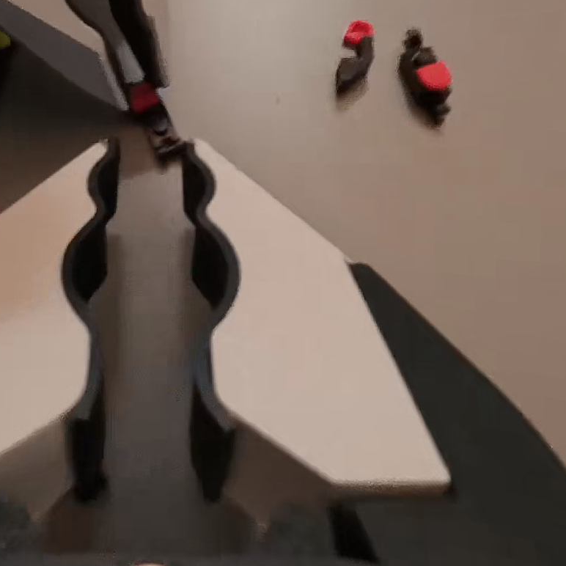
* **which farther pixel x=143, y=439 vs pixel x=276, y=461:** Pixel x=143, y=439.
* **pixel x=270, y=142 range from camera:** 17.4cm.
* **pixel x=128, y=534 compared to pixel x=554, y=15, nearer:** Pixel x=128, y=534.
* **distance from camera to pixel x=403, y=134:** 17.9cm.
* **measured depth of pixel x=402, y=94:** 18.2cm.
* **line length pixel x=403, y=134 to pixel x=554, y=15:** 6.4cm.
